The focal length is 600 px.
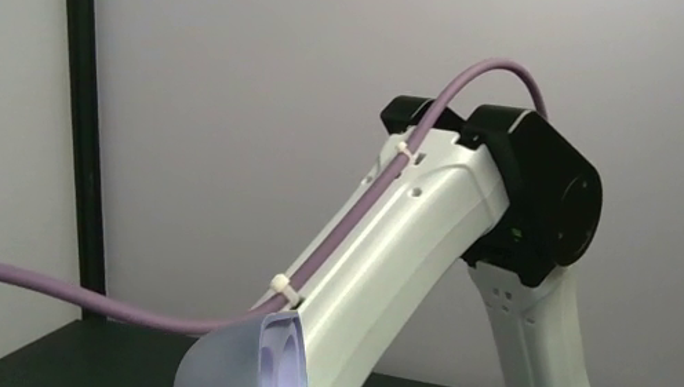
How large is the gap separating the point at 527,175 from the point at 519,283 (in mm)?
94

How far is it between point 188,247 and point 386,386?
390 mm

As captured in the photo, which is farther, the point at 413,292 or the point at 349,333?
the point at 413,292

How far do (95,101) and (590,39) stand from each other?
2.444 feet

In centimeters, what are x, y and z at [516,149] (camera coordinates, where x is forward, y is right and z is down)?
(29.2, 8.6, -2.2)

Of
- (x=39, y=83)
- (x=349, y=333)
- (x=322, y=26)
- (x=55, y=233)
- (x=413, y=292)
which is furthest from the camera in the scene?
(x=55, y=233)

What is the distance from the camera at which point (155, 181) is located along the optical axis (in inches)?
38.59

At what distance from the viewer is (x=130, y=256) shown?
3.358 feet

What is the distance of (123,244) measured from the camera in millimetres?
1023

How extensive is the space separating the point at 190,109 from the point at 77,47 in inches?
7.98

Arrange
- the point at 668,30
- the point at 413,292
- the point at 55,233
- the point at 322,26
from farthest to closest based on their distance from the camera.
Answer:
1. the point at 55,233
2. the point at 322,26
3. the point at 668,30
4. the point at 413,292

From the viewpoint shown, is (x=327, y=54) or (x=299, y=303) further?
(x=327, y=54)

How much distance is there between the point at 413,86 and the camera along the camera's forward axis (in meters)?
0.815

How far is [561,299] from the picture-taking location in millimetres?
382

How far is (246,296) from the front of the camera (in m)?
0.965

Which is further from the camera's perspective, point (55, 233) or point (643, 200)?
point (55, 233)

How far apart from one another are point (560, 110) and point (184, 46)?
0.556m

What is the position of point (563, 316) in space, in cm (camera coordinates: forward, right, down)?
(39.3, 14.8, 8.2)

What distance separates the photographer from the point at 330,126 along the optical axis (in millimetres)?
866

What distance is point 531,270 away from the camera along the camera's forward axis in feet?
1.154

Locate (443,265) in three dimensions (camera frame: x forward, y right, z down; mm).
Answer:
(298, 51, 36)

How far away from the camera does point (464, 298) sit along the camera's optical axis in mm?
843

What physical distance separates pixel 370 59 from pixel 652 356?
55.5cm
